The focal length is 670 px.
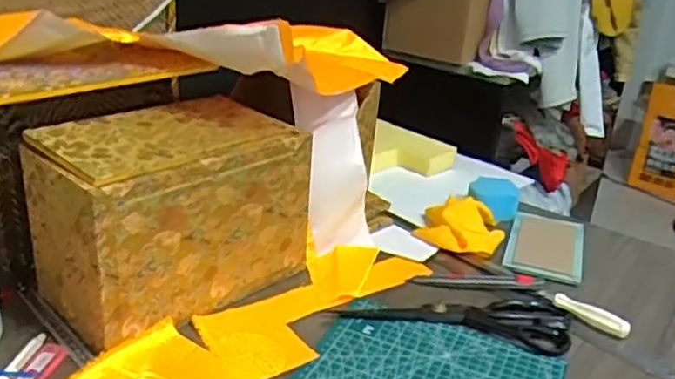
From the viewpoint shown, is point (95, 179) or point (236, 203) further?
point (236, 203)

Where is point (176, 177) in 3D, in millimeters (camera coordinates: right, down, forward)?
(-138, -10, 572)

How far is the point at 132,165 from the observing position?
1.850 feet

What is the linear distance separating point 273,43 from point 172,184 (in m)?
0.159

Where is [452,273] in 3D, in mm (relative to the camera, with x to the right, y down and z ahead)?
(131, 95, 754)

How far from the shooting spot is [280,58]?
2.042ft

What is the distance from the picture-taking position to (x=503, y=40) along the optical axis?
145.3 centimetres

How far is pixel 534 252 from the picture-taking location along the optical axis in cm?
89.2

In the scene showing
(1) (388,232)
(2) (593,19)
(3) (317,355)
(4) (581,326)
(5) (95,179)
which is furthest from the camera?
(2) (593,19)

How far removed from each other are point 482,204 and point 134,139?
45.6cm

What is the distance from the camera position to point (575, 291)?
2.415ft

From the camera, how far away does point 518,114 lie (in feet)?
5.146

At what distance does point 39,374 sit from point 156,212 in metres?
0.160

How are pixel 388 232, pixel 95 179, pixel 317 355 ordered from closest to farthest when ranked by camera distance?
1. pixel 95 179
2. pixel 317 355
3. pixel 388 232

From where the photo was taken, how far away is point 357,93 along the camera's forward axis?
0.800m

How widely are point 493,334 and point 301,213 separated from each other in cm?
23.2

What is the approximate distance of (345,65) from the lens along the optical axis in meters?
0.828

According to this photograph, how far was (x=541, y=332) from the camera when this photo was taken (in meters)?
0.656

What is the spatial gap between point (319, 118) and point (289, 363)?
1.016ft

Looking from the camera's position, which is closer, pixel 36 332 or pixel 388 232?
pixel 36 332

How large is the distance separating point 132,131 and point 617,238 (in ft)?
2.004

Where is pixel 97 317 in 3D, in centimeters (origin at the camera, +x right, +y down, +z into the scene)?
(-20.6, 11.0, 57.2)
